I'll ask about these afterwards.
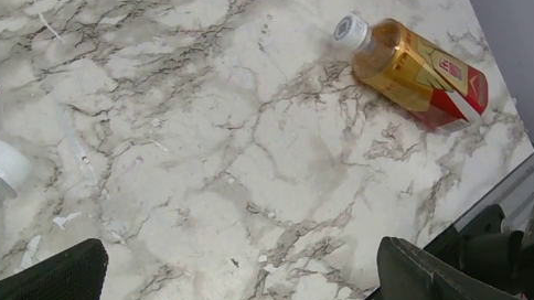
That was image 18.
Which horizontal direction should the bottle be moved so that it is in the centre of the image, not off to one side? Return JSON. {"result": "left"}
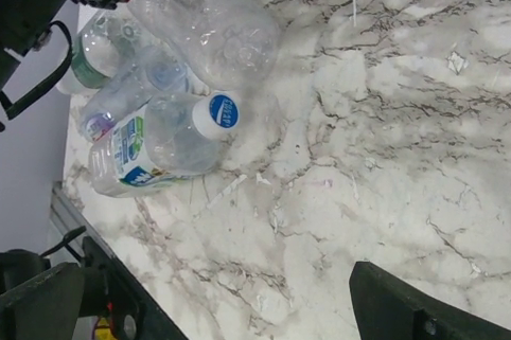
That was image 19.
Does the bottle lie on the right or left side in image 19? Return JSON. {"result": "left"}
